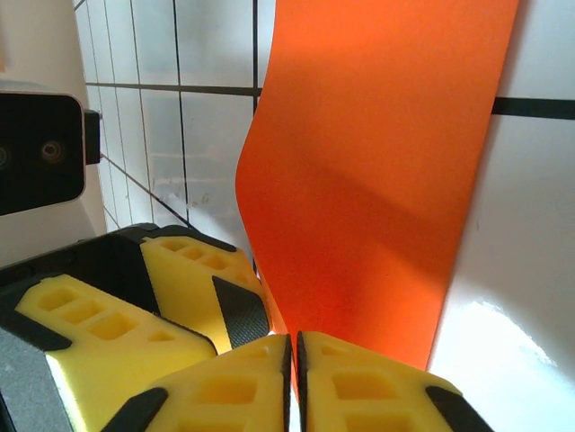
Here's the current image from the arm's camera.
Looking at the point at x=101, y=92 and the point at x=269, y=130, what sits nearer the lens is the point at x=269, y=130.
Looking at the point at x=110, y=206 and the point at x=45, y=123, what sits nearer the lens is the point at x=45, y=123.
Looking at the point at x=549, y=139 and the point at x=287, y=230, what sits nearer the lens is the point at x=549, y=139.
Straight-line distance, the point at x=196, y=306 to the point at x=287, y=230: 0.05 metres.
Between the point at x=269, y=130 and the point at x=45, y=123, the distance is 0.09 metres.
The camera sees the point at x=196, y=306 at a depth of 0.14 metres.
